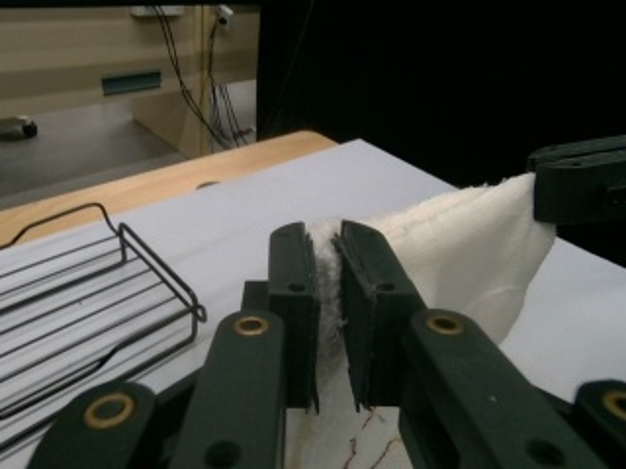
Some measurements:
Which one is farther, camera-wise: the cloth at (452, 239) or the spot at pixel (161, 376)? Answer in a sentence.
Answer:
When the cloth at (452, 239) and the spot at pixel (161, 376) are compared by camera distance, the farther is the spot at pixel (161, 376).
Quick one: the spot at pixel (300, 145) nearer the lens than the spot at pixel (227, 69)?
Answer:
yes
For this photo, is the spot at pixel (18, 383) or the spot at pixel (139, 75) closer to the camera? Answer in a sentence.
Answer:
Between the spot at pixel (18, 383) and the spot at pixel (139, 75), the one that comes first in depth is the spot at pixel (18, 383).
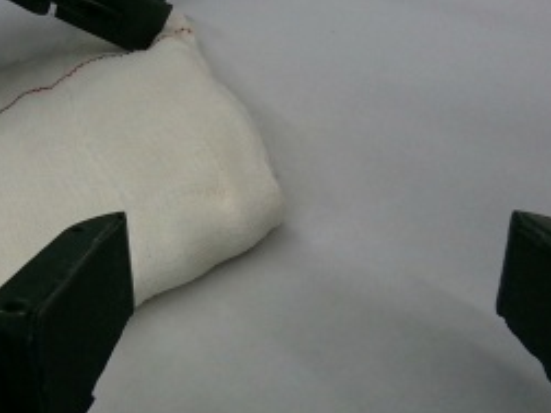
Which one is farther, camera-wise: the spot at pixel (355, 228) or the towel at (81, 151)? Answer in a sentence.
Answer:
When the spot at pixel (355, 228) and the towel at (81, 151) are compared by camera distance, the farther is the towel at (81, 151).
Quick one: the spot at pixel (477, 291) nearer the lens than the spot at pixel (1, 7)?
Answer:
yes
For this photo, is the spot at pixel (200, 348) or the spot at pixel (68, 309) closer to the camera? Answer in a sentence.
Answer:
Between the spot at pixel (200, 348) and the spot at pixel (68, 309), the one that comes first in depth is the spot at pixel (68, 309).
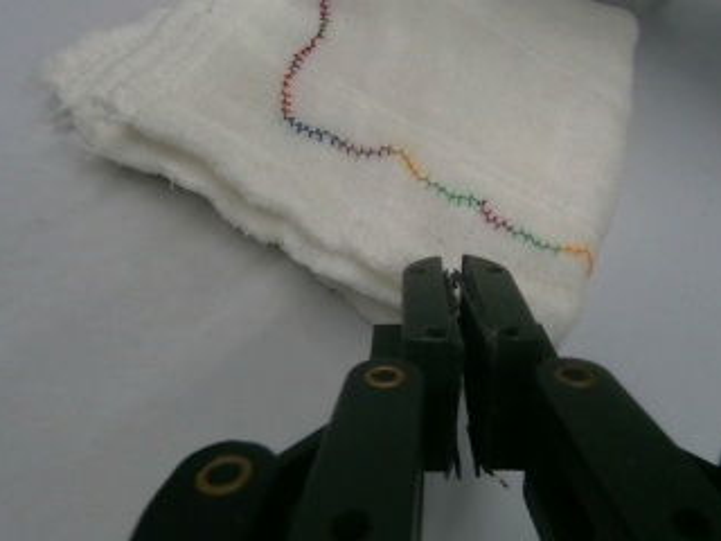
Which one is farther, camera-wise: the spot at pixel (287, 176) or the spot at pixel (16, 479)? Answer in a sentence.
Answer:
When the spot at pixel (287, 176) and the spot at pixel (16, 479) are compared by camera distance, the farther is the spot at pixel (287, 176).
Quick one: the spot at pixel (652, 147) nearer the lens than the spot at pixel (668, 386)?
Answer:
no
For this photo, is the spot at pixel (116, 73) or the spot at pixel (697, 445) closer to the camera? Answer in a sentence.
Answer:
Between the spot at pixel (116, 73) and the spot at pixel (697, 445), the one that comes first in depth is the spot at pixel (697, 445).
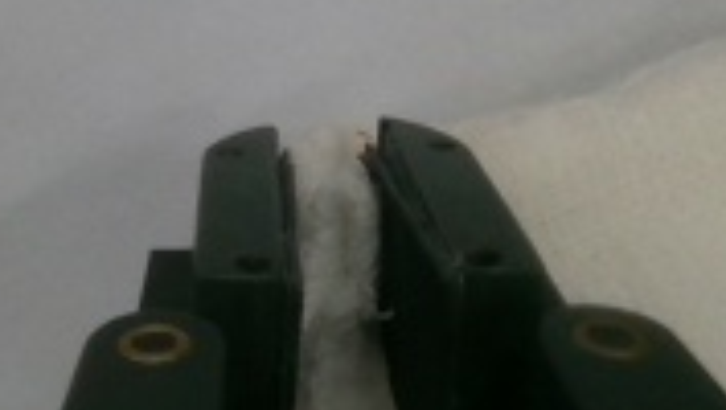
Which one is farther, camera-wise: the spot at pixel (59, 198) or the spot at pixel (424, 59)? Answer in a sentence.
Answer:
When the spot at pixel (59, 198) and the spot at pixel (424, 59) are compared by camera distance, the farther is the spot at pixel (424, 59).
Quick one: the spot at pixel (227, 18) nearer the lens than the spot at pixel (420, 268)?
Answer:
no
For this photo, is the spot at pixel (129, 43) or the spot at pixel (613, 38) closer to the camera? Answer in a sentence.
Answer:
Between the spot at pixel (129, 43) and the spot at pixel (613, 38), the one that comes first in depth is the spot at pixel (129, 43).
